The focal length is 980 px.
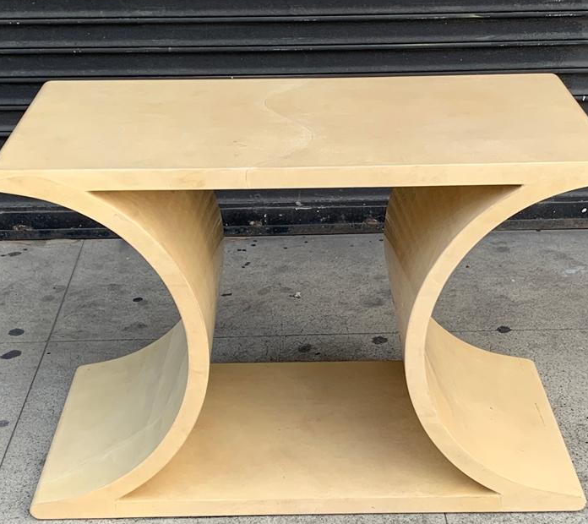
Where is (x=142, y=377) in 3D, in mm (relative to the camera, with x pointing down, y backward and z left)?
(373, -3170, 490)

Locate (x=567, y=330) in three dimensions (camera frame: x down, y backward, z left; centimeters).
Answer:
(26, -366, -102)

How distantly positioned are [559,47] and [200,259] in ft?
7.39

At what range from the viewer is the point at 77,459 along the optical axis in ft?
9.57

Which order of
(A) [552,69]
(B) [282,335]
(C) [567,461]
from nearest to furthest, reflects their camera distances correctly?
(C) [567,461] < (B) [282,335] < (A) [552,69]

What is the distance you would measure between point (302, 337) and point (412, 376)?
1.07m

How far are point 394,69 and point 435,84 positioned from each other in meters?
1.32

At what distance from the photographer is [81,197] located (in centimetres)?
239

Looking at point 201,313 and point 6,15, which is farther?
point 6,15

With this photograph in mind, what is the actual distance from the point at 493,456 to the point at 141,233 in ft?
3.94

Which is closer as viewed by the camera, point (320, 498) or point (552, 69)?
point (320, 498)

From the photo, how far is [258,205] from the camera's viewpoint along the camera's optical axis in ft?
14.8

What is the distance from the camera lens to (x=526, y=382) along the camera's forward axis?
3222 millimetres

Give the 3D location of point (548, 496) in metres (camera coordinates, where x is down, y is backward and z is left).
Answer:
(0.66, -2.74, -0.71)

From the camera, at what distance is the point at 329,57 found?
14.1 feet

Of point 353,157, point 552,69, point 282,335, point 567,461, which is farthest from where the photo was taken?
point 552,69

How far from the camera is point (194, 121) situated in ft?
8.95

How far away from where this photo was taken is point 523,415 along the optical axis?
3.06m

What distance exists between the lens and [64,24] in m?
4.22

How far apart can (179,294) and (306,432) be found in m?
0.70

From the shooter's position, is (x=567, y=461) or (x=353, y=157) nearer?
(x=353, y=157)

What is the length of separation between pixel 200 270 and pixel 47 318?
1.26 metres

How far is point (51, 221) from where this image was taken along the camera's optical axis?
4.51 m
